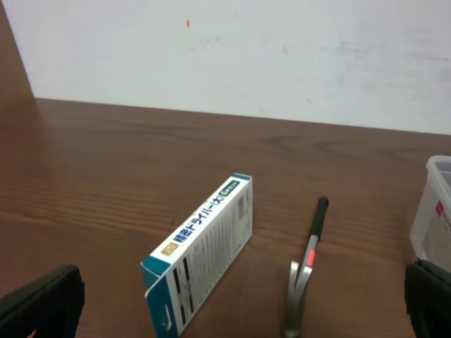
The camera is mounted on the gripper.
Taken left-right from the claw, the box at pixel column 183, row 268 is located 50 millimetres left.
Ignoring sideways offset, the box at pixel column 183, row 268 is ahead of the fingertips along the approach axis by 97 millimetres.
